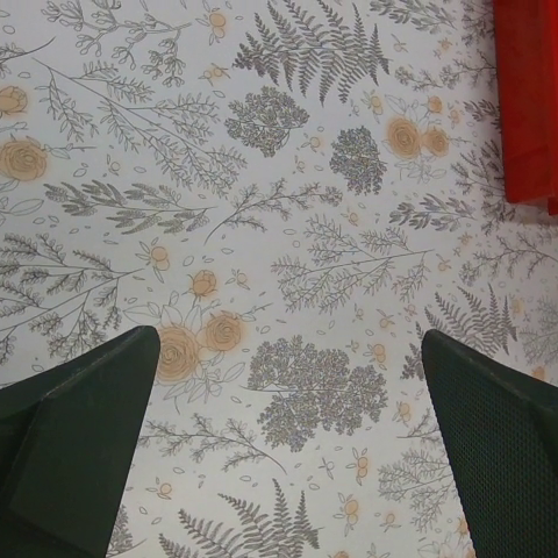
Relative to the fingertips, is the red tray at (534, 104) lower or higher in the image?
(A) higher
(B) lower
(A)
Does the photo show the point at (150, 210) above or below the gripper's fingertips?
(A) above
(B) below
(A)
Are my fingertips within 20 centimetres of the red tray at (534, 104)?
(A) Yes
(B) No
(B)
